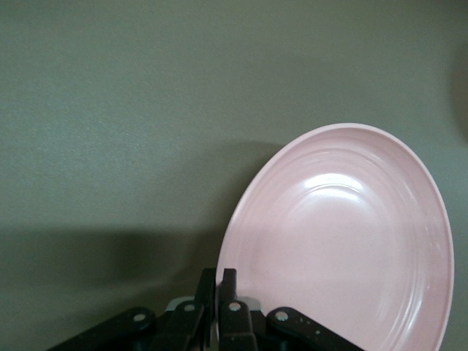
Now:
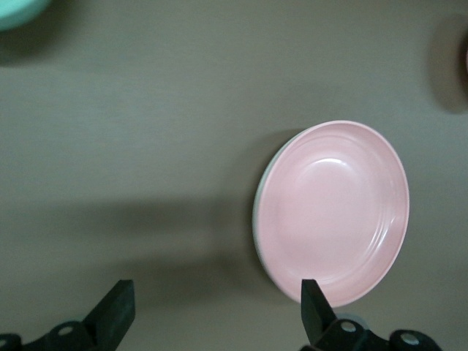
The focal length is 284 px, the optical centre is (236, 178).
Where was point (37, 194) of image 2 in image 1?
out of view
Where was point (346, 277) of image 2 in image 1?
out of view
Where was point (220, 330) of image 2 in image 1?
out of view
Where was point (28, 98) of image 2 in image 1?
out of view
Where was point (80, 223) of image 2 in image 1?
out of view
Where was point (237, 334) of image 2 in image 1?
out of view
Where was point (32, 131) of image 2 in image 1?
out of view
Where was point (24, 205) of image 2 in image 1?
out of view
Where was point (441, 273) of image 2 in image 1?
out of view
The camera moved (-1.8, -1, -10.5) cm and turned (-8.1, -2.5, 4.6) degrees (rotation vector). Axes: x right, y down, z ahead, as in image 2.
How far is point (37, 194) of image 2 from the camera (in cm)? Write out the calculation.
Match in image 1: out of view, so can't triangulate
Estimated depth ≈ 23.4 cm
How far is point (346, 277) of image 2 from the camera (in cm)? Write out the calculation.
Match in image 1: out of view, so can't triangulate
Estimated depth ≈ 32.9 cm
